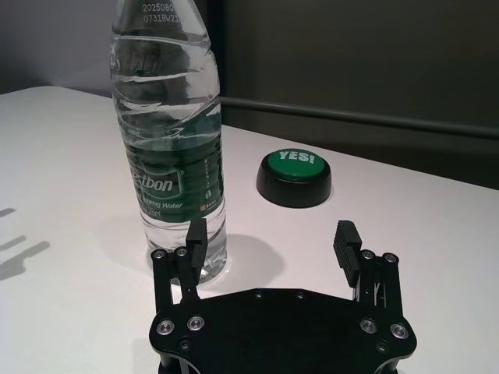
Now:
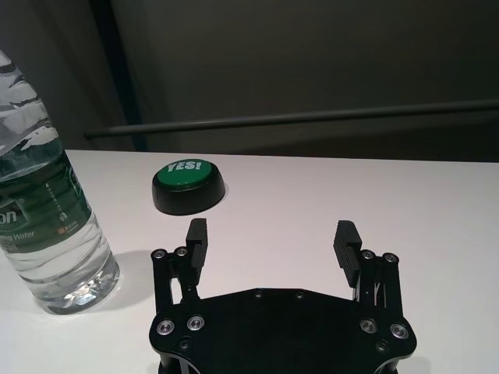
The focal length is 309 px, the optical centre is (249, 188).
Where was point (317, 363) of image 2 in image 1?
on the gripper
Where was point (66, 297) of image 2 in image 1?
hidden
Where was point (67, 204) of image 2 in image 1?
[213, 182]
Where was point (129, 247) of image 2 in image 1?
[234, 229]
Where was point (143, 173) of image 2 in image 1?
[241, 152]
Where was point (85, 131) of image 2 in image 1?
hidden
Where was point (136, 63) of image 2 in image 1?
[235, 35]
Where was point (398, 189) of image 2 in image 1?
out of view
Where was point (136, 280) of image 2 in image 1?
[245, 266]
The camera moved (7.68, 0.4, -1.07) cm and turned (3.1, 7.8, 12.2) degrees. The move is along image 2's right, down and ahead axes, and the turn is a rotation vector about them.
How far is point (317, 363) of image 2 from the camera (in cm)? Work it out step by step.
In image 1: it moves with the camera, so can't triangulate
Depth by eye: about 9.4 cm
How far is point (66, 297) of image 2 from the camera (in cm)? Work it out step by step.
In image 1: hidden, so can't triangulate
Depth by eye: about 23.7 cm
